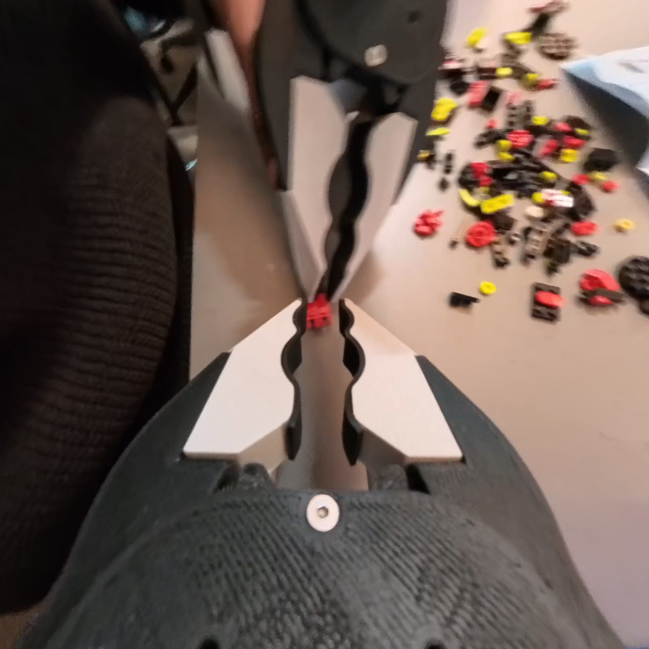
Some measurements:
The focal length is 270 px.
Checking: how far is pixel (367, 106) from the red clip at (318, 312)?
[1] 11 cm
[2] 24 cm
1

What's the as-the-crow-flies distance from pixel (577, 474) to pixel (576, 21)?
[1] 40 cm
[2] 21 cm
1

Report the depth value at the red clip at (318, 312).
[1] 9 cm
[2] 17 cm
2

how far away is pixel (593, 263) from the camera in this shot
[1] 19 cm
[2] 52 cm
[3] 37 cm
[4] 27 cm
1

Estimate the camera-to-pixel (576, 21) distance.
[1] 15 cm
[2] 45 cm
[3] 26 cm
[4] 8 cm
3

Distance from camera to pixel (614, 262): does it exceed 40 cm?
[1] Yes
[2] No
2

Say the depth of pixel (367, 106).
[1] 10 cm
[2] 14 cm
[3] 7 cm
2

